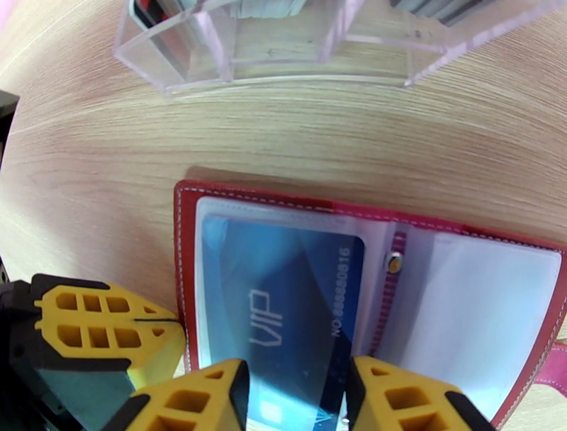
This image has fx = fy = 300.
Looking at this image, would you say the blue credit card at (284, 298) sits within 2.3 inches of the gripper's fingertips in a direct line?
Yep.
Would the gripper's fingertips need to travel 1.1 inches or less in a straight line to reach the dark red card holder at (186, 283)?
Nope.
